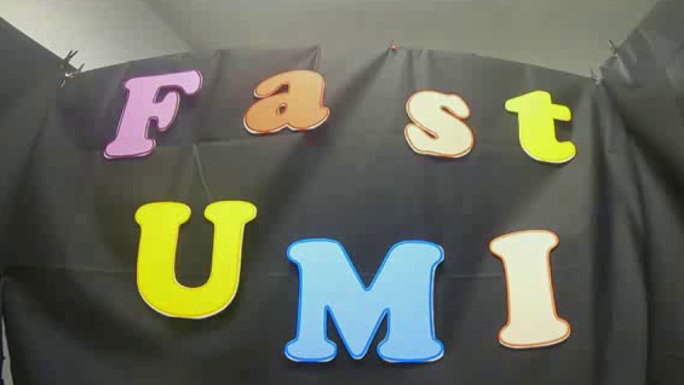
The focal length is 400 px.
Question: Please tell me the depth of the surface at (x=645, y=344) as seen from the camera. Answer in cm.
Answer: 63.2 cm

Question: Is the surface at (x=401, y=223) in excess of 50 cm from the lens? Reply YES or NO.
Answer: YES

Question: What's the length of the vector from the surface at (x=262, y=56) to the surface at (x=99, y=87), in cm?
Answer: 61.2 cm

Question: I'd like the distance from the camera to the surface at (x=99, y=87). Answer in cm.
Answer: 119.5 cm

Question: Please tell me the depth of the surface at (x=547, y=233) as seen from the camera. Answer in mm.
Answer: 828 mm

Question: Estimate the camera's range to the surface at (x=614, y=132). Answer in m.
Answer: 0.943 m

